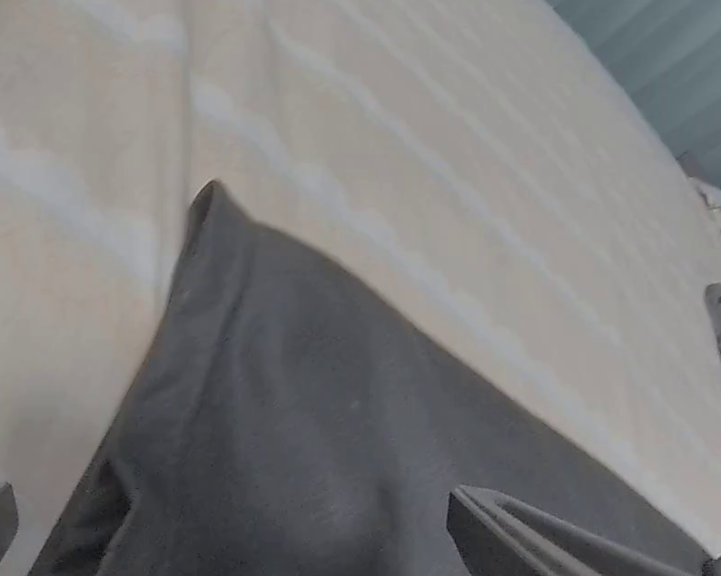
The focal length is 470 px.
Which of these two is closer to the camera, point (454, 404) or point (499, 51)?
point (454, 404)

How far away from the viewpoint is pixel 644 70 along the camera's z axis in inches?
56.58

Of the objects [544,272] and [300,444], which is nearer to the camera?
[300,444]

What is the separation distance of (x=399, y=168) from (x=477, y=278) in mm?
62

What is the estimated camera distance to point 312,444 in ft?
0.395

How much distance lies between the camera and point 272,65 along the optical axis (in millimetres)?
188

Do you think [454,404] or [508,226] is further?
[508,226]

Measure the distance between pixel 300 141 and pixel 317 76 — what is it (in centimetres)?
4.9

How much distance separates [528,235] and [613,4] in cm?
150.5

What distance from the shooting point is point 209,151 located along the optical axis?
0.480 feet

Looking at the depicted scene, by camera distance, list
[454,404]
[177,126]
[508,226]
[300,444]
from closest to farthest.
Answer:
1. [300,444]
2. [177,126]
3. [454,404]
4. [508,226]

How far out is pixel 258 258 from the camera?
135mm

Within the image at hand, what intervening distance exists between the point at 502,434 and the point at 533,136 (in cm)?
28.0

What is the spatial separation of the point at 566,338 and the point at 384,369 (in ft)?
0.515

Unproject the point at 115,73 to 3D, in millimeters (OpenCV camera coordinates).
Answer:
(-78, -72, 132)

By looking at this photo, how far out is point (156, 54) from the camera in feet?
0.480

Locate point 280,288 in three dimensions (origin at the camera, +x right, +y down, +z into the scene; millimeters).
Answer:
(-23, 0, 135)

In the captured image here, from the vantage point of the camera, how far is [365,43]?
0.256 m

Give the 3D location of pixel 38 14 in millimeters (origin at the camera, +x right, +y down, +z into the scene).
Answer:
(-104, -95, 120)

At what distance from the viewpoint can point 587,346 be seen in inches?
10.99

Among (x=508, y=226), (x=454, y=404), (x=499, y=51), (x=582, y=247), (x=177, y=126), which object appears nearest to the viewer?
(x=177, y=126)

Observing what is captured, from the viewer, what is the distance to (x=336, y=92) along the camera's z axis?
21.2 centimetres

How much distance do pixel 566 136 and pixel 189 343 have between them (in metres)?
0.451
